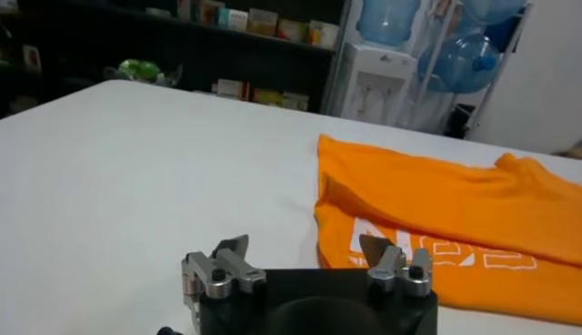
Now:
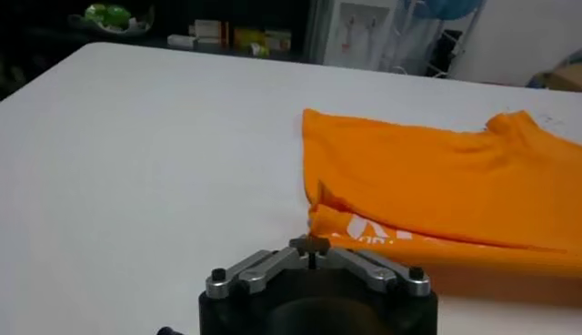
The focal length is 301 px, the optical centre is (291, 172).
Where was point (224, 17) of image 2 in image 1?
[246, 79]
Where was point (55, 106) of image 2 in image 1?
[58, 130]
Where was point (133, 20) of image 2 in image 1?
[161, 75]
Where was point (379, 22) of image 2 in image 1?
[395, 91]
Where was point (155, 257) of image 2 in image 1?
[123, 306]
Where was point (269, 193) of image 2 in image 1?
[277, 239]
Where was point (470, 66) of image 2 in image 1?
[484, 140]
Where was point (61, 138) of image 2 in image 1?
[52, 160]
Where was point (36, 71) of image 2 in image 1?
hidden
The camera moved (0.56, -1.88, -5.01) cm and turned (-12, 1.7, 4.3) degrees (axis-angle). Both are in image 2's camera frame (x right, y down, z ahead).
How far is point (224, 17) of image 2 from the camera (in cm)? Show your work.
In image 1: (246, 79)
Lens distortion: small
Corrected for the turn = (246, 79) rotated by (12, -1.7, -4.3) degrees = (222, 8)
Parallax in y = 8 - 17 = -9 px, too small to triangulate
Depth ≈ 162.0 cm
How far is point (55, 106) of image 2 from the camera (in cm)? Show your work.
In image 1: (58, 130)
Lens distortion: small
Corrected for the turn = (58, 130) rotated by (12, -1.7, -4.3) degrees = (27, 81)
Parallax in x = 27 - 55 = -28 px
Pixels from centre = 27 - 291 = -264 px
Depth = (focal length · move right - pixels from centre · move ahead) / parallax = (301 · 0.56 - (-264) · (-5.01)) / (-28) = (168.56 - 1322.64) / (-28) = -1154.08 / (-28) = 41.2 cm
